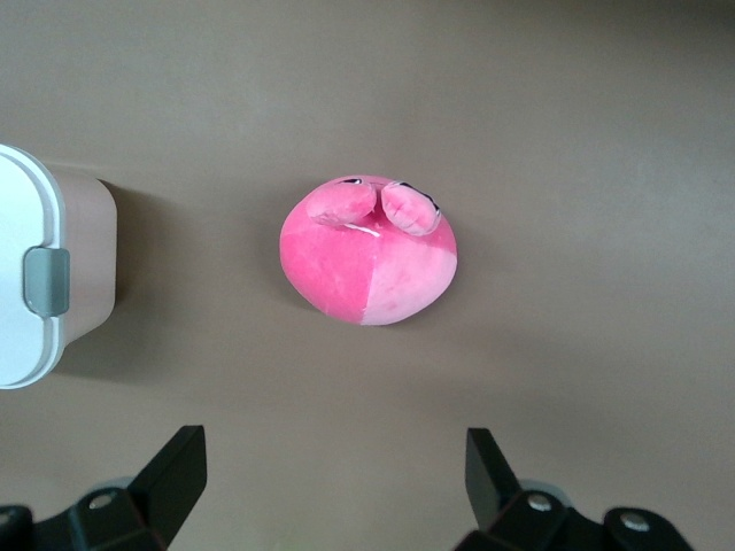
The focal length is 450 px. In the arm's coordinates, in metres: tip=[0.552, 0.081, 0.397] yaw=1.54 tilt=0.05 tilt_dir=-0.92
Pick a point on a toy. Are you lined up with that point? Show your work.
Toy: at (369, 246)
Going straight down, the gripper lands at: (367, 297)
Offset right in the picture ≈ 0.002 m
Offset up in the picture ≈ 0.051 m
Picture right, in the arm's axes = (cos(yaw), sin(yaw)) = (cos(1.54), sin(1.54)) = (0.031, 1.000)
Picture up, in the arm's axes = (-sin(yaw), cos(yaw)) = (-1.000, 0.031)
Move = offset right × picture right + offset up × picture up = 0.002 × (0.031, 1.000) + 0.051 × (-1.000, 0.031) = (-0.051, 0.004) m
New position = tip + move = (0.552, 0.081) + (-0.051, 0.004) = (0.501, 0.085) m
Distance to move = √((-0.051)² + 0.004²) = 0.051 m
Lined up (within 0.02 m)? 0.051 ≥ 0.02, so no
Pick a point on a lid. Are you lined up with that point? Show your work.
Lid: at (35, 258)
Going straight down, the gripper lands at: (367, 297)
Offset right in the picture ≈ -0.276 m
Offset up in the picture ≈ 0.049 m
Picture right, in the arm's axes = (cos(yaw), sin(yaw)) = (cos(1.54), sin(1.54)) = (0.031, 1.000)
Picture up, in the arm's axes = (-sin(yaw), cos(yaw)) = (-1.000, 0.031)
Move = offset right × picture right + offset up × picture up = -0.276 × (0.031, 1.000) + 0.049 × (-1.000, 0.031) = (-0.058, -0.274) m
New position = tip + move = (0.552, 0.081) + (-0.058, -0.274) = (0.494, -0.193) m
Distance to move = √((-0.058)² + (-0.274)²) = 0.280 m
Lined up (within 0.02 m)? 0.280 ≥ 0.02, so no
